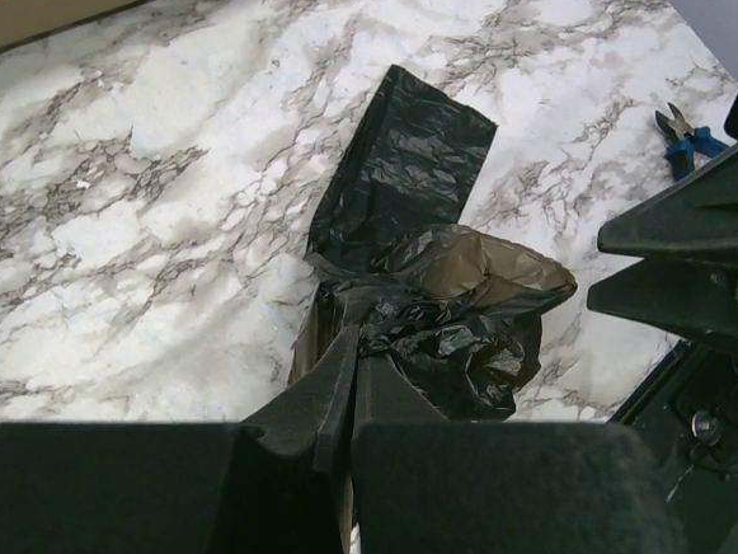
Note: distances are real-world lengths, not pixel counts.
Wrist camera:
how far is it the point at (412,142) to the point at (404,193)
A rough figure will do.
5 centimeters
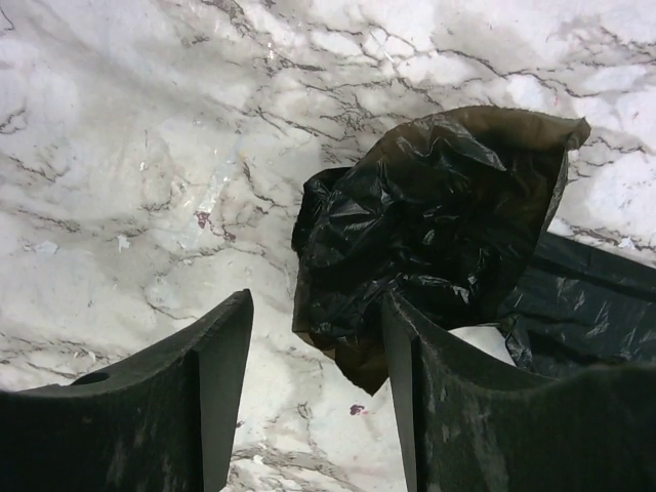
how far is it the point at (228,257) to the point at (607,199)
A rough figure will do.
21 centimeters
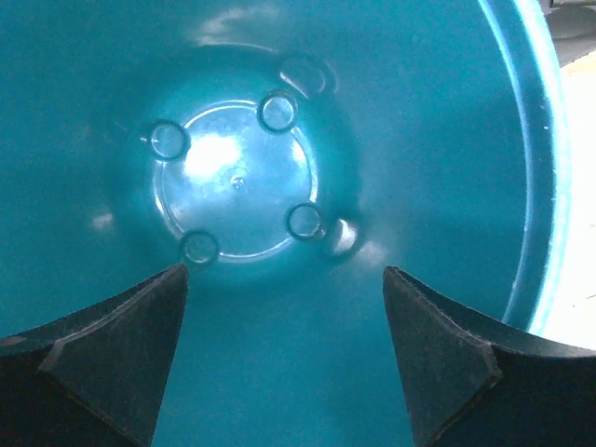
how far is it the point at (146,310) to the point at (440,375)
A rough figure will do.
8 centimeters
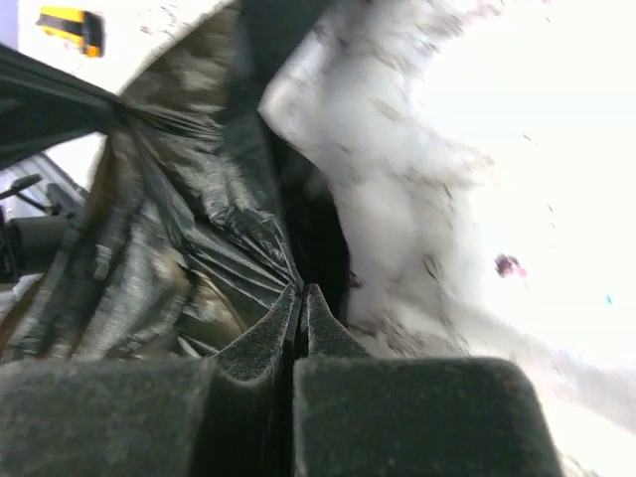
how far is it the point at (592,145) to the point at (437,47)
A rough figure will do.
8 centimeters
